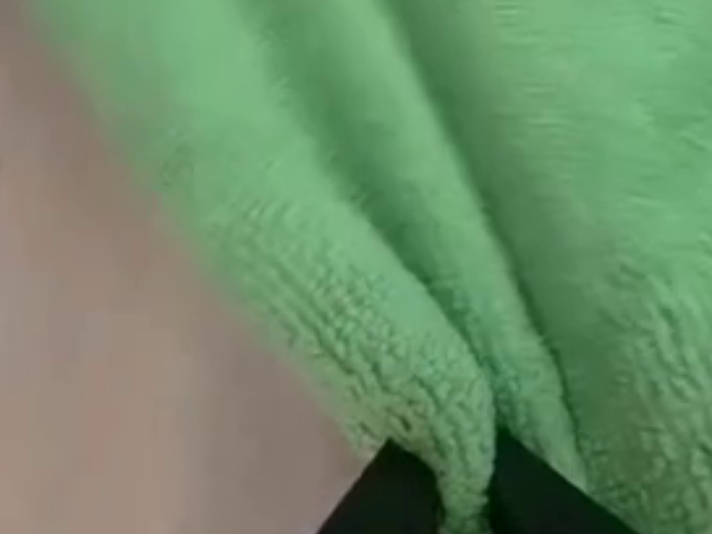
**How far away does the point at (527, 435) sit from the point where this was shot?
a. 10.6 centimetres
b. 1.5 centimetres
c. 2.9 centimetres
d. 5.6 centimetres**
a

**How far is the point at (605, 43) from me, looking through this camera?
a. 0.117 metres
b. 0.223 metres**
a

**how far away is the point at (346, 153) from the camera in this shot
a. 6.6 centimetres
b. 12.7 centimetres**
b

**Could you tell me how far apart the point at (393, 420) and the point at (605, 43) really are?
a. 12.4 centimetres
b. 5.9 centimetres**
b

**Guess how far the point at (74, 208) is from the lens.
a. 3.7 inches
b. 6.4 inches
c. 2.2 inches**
b

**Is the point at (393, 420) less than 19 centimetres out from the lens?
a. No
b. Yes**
b

